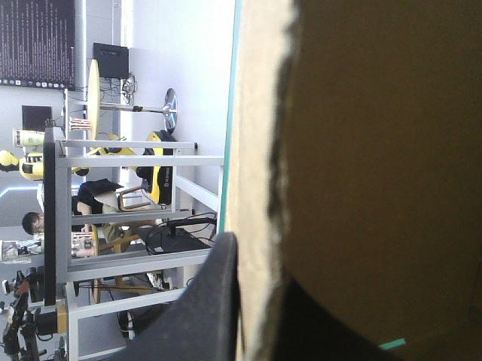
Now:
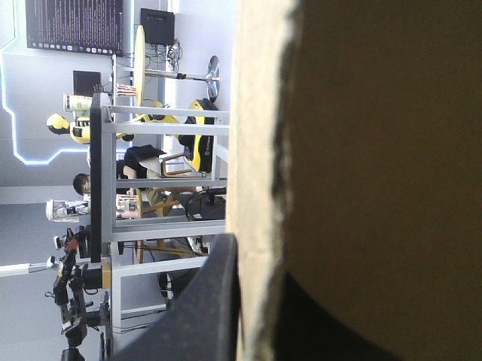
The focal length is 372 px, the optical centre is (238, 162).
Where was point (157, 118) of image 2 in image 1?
[113, 151]
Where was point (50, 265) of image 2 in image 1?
[0, 311]
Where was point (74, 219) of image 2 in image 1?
[26, 260]
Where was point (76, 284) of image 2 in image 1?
[28, 331]
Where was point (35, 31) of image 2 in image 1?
out of view
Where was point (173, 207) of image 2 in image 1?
[131, 242]
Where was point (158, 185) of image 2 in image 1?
[115, 220]
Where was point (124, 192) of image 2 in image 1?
[79, 230]
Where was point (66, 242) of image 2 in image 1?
[16, 286]
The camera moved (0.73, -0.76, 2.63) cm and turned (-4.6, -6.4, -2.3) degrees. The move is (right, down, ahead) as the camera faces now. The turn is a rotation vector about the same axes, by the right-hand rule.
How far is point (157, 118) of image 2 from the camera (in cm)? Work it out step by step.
Same point in image 1: (113, 151)
Lens distortion: small
Corrected for the turn = (113, 151) rotated by (4.6, 6.4, 2.3) degrees = (158, 118)
Disparity in x = 158 - 157 = 1 px, too small to triangulate
Depth: about 307.1 cm
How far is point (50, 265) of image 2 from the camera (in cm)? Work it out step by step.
Same point in image 1: (0, 311)
Lens distortion: small
Corrected for the turn = (0, 311) rotated by (4.6, 6.4, 2.3) degrees = (55, 262)
Disparity in x = 55 - 50 = 5 px, too small to triangulate
Depth: about 179.2 cm
